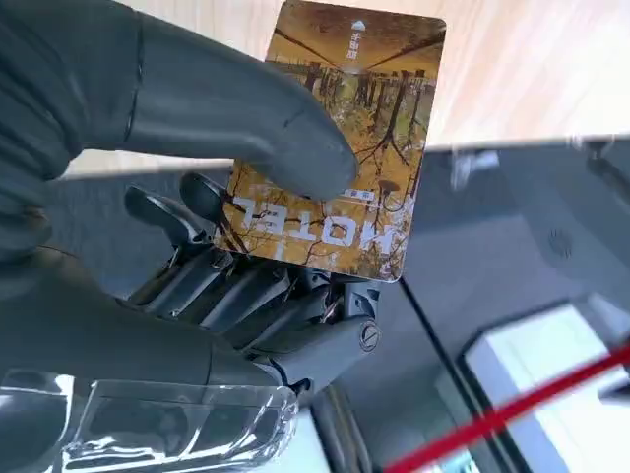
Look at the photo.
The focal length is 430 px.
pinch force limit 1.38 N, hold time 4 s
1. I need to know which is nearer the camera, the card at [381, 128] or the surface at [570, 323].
card at [381, 128]
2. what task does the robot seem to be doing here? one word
Grasping
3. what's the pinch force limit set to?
1.38 N
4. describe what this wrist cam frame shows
A dark robotic hand is pinching a card with a printed picture of trees, with a pale wood surface and a blurry grey area behind it.
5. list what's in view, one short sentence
There's a dark robotic hand, a printed card, a pale wood surface, a piece of clear plastic and a blurred red strip.
